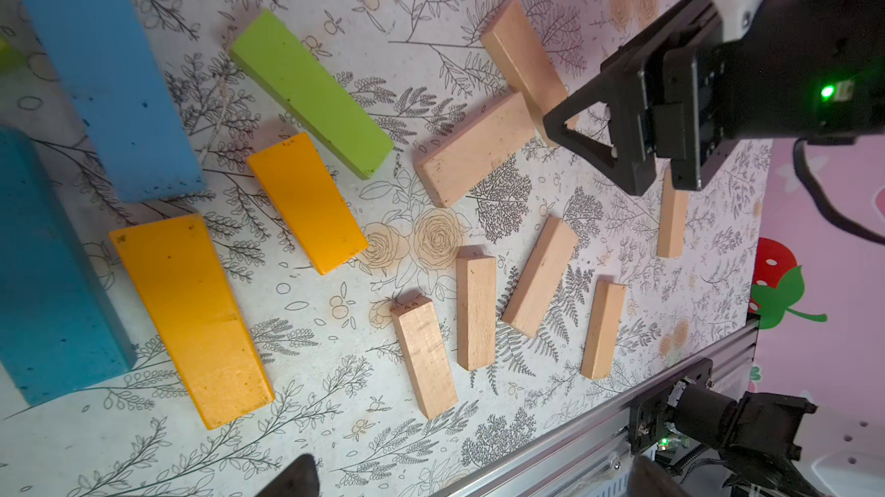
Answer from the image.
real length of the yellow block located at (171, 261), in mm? That's around 89 mm.
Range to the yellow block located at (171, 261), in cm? The yellow block located at (171, 261) sits about 14 cm away.
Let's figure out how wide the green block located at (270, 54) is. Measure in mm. 26 mm wide.
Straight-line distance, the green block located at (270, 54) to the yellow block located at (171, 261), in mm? Straight line: 94 mm.
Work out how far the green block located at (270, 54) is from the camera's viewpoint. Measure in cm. Somewhere near 15 cm.
